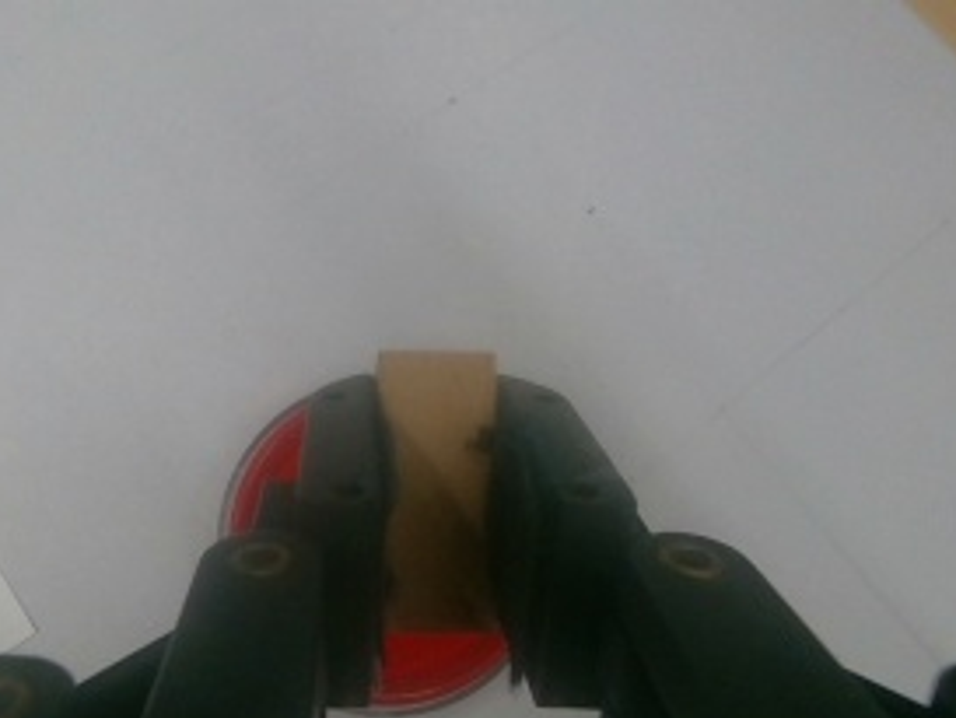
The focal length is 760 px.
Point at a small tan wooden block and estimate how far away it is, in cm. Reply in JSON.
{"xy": [435, 383], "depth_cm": 9.8}
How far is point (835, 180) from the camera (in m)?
0.23
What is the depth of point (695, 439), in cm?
20.9
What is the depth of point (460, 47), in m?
0.23
